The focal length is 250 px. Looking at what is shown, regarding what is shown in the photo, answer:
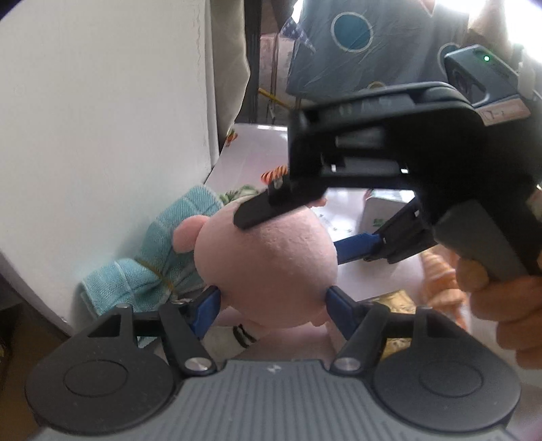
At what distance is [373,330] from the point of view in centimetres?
7.7

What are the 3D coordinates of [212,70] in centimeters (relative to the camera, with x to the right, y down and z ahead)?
(-8.2, -21.6, 28.6)

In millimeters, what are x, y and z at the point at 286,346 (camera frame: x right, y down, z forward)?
(10, 89, 181)

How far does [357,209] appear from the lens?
11.93 inches

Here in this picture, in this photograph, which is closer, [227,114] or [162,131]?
[162,131]

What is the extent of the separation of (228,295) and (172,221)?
0.089 m

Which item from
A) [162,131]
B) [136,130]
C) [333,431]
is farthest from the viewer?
[162,131]

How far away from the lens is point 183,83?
0.733 ft

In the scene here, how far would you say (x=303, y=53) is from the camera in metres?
1.041

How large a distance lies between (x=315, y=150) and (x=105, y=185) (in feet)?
0.487

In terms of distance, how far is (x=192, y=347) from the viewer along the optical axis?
68mm

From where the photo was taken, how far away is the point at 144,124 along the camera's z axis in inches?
7.13

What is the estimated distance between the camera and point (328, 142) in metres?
0.092

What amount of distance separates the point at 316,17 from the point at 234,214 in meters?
1.300

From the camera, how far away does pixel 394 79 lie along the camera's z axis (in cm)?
102.0

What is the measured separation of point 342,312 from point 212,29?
1.225 ft

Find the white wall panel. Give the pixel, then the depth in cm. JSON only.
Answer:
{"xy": [101, 135], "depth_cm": 13.4}

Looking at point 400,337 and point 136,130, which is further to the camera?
point 136,130
